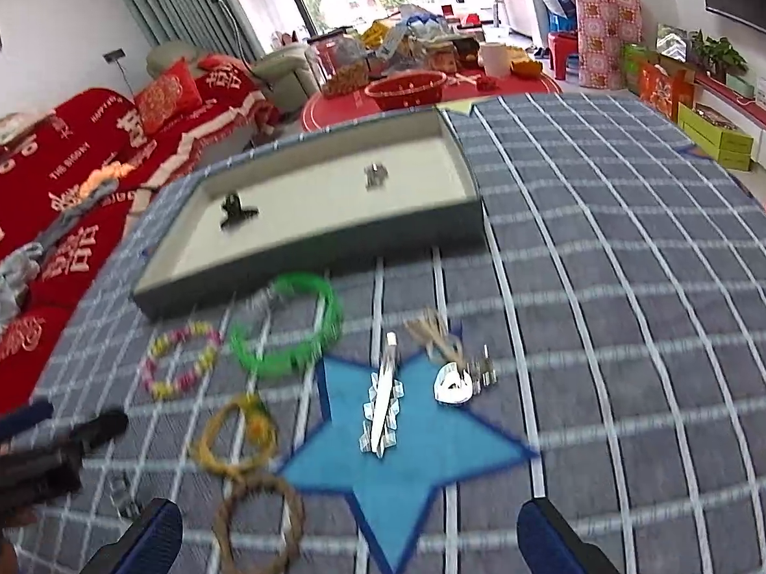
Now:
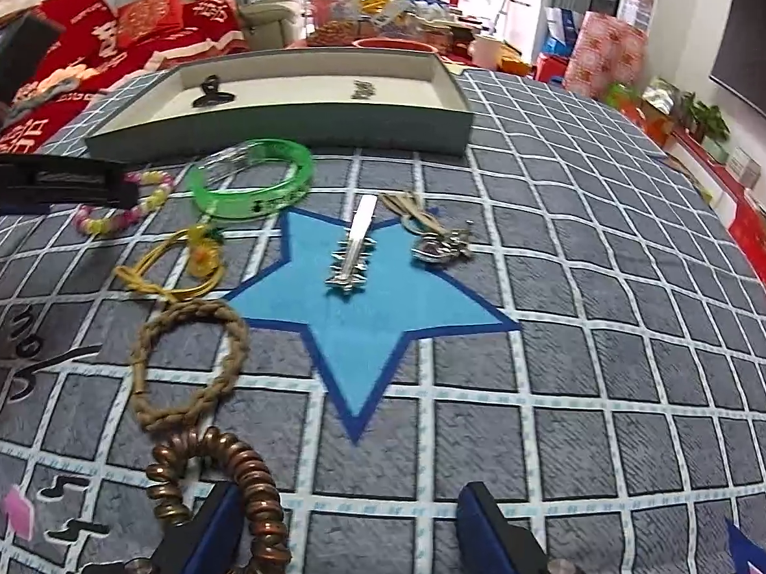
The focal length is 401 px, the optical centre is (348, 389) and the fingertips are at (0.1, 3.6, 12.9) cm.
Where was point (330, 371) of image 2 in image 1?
[371, 530]
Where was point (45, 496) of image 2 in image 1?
out of view
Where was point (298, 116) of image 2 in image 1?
[319, 243]
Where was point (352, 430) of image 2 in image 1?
out of view
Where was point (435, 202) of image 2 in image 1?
[458, 319]
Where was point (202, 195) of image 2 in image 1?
[246, 356]
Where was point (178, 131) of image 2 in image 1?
[212, 277]
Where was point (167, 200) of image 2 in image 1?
[217, 358]
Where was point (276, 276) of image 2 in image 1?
[320, 439]
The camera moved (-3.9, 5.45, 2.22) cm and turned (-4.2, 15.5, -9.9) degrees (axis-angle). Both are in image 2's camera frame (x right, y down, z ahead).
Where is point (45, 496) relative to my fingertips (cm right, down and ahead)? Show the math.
Match in image 1: out of view, so can't triangulate
Depth ≈ 11.9 cm
Right of the camera ≈ -11.8 cm
Down from the camera ≈ 4.2 cm
Offset = (right, down, depth) - fingertips = (-11.8, 4.2, 11.9) - (0.1, 3.6, 12.9) = (-11.9, 0.6, -1.0) cm
Between the fingers? no
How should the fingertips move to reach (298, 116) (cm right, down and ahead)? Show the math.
Match in image 1: (319, 243)
Lens distortion: too large to triangulate
Depth ≈ 21.5 cm
Right of the camera ≈ -3.2 cm
Down from the camera ≈ -17.8 cm
Offset = (right, down, depth) - fingertips = (-3.2, -17.8, 21.5) - (0.1, 3.6, 12.9) = (-3.3, -21.4, 8.6) cm
Between the fingers? no
